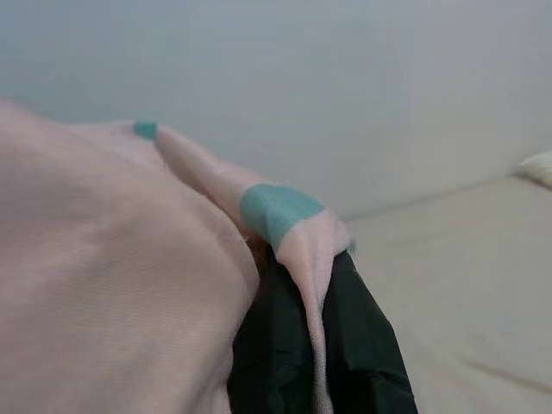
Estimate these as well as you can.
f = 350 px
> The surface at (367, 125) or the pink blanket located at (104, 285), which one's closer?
The pink blanket located at (104, 285)
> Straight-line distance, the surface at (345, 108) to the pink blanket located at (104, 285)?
Approximately 83.3 centimeters
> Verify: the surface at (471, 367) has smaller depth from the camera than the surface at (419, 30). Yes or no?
Yes
